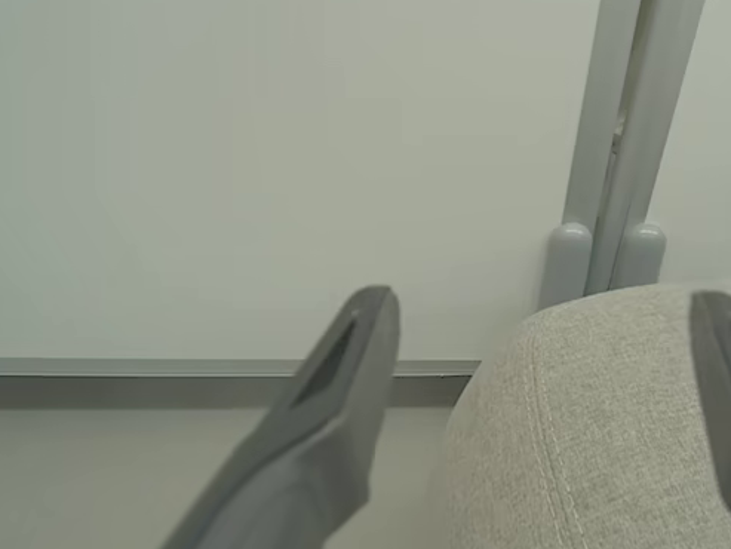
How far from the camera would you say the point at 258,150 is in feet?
1.95

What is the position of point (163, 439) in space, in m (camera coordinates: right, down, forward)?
(-0.182, 0.154, 0.733)

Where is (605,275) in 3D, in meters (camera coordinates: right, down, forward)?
(0.220, 0.002, 0.641)

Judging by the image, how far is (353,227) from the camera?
0.63 meters

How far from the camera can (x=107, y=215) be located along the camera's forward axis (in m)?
0.63

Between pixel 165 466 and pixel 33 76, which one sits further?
pixel 165 466

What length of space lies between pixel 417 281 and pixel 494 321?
8.6 cm

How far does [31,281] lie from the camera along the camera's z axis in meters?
0.67

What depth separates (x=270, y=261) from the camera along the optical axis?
2.130 ft

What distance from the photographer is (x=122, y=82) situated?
56.8cm

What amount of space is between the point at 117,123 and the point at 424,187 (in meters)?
0.24

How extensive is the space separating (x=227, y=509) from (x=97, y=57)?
21.37 inches

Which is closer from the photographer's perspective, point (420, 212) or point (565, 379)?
point (565, 379)

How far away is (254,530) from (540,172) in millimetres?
553

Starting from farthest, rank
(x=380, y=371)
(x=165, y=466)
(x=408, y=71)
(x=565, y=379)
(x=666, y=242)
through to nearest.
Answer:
(x=165, y=466)
(x=666, y=242)
(x=408, y=71)
(x=565, y=379)
(x=380, y=371)

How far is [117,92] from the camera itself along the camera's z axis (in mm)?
572

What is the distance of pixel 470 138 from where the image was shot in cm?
58.0

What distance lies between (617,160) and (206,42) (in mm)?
335

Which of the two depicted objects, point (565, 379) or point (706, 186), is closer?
point (565, 379)

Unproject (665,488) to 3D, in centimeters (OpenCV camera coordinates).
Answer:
(10.6, 7.7, 24.6)

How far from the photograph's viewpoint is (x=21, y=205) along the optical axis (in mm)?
626

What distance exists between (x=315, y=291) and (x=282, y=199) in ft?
0.30

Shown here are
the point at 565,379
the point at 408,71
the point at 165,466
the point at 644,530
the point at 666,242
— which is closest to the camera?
the point at 644,530
